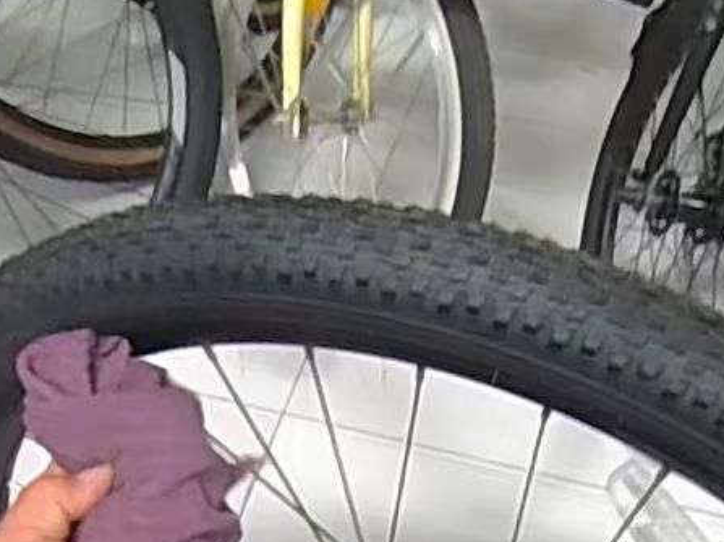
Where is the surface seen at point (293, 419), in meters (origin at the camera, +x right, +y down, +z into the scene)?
(-0.078, 0.172, 1.166)

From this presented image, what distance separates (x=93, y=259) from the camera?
43.9 centimetres

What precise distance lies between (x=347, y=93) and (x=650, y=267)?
38.7 centimetres

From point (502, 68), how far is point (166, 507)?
1355mm

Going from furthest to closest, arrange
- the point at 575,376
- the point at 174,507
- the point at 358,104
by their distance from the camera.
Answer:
the point at 358,104
the point at 174,507
the point at 575,376

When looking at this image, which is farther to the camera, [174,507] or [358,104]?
[358,104]

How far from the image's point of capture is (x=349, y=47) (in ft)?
3.83

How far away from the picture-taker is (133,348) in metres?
0.47

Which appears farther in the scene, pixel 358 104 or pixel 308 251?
pixel 358 104

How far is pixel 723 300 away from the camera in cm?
95.4

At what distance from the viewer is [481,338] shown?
371 millimetres

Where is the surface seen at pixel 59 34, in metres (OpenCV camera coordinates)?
(-0.361, -0.280, 1.262)

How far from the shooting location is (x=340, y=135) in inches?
45.57

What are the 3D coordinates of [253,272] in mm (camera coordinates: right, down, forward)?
(-42, 1, 400)

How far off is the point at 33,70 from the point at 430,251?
98.4cm

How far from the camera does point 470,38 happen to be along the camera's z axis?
954 millimetres

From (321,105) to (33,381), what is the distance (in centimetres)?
76.8

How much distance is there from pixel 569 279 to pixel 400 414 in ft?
2.68

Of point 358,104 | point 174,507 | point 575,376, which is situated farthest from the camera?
point 358,104

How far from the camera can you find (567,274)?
0.36 m

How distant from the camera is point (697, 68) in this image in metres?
0.95

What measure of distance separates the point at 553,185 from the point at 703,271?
0.42m
